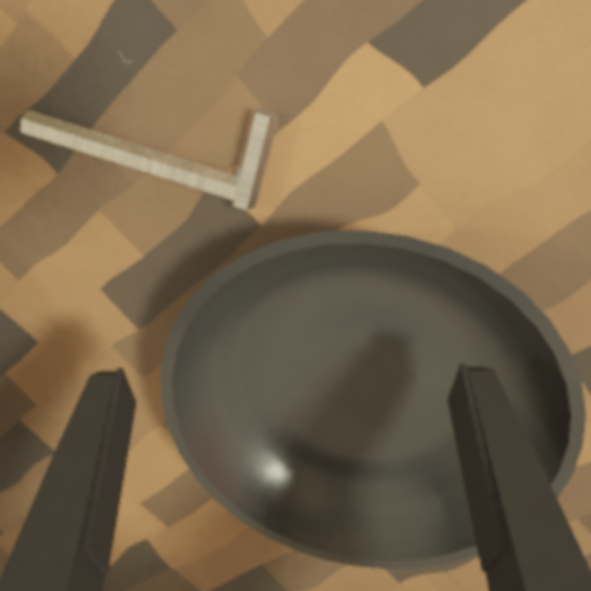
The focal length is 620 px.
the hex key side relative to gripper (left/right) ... Left
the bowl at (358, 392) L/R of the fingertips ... Right
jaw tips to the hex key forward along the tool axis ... 4.5cm
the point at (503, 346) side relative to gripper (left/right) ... Right
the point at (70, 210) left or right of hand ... Left
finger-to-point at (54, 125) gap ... 8.2cm
